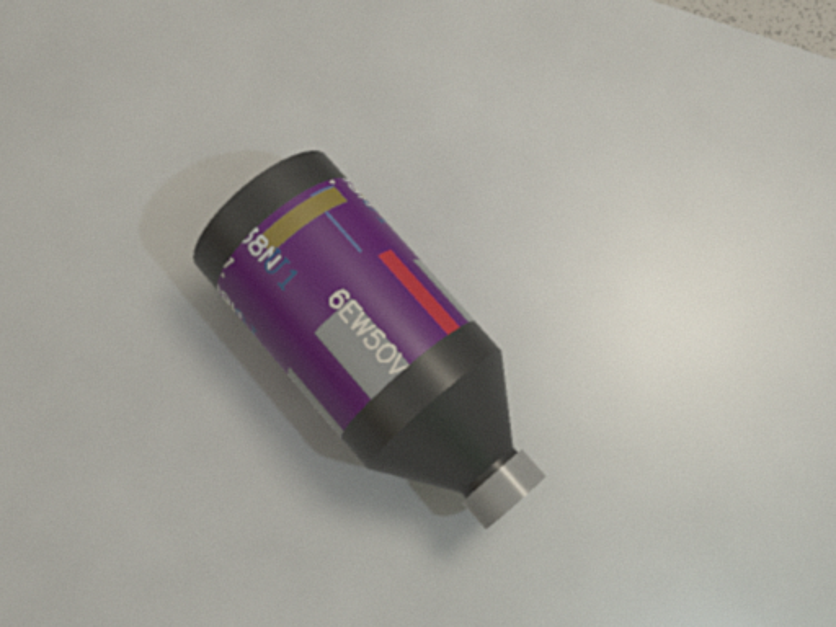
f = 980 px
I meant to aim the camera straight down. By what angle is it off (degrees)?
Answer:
~15°
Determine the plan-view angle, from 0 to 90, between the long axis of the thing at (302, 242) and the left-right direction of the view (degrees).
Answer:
~49°
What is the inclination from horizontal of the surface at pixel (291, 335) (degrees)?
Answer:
~49°
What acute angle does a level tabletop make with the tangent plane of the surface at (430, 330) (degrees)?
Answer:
~22°
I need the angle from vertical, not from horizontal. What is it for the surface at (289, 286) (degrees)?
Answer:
~64°
